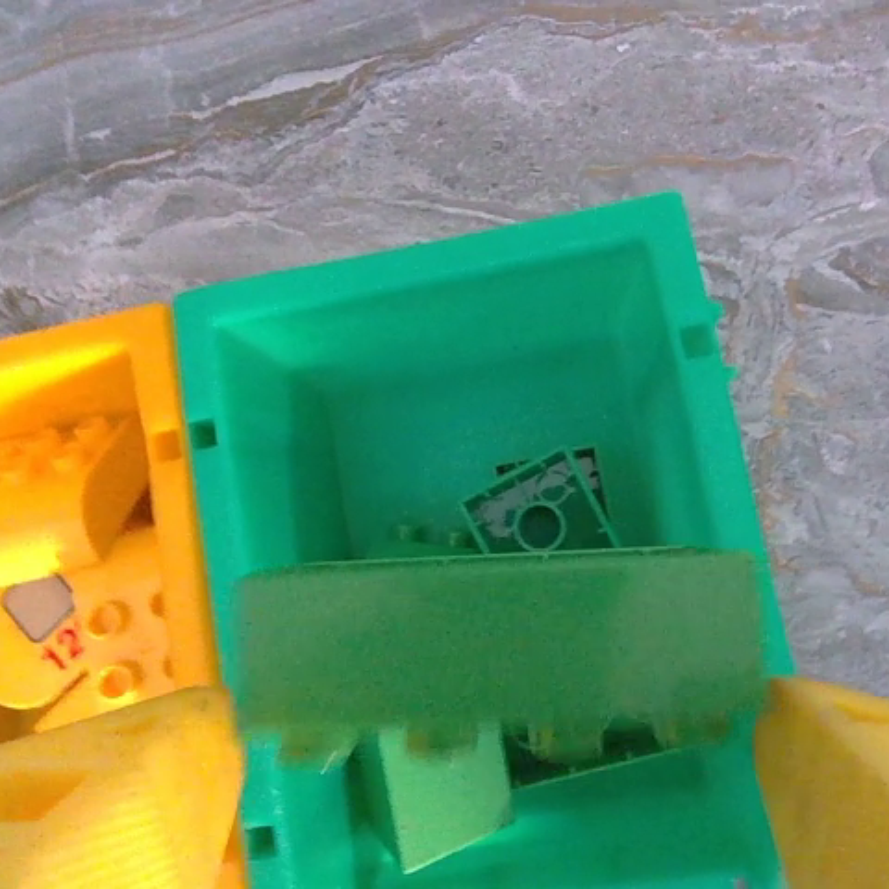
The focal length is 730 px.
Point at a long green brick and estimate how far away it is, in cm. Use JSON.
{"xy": [499, 639], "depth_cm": 7.5}
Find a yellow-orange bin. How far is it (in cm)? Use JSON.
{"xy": [26, 380], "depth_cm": 17.8}
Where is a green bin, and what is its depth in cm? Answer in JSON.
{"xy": [452, 352], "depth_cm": 21.0}
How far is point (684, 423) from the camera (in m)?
0.160
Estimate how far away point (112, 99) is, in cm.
26.5
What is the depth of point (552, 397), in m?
0.232
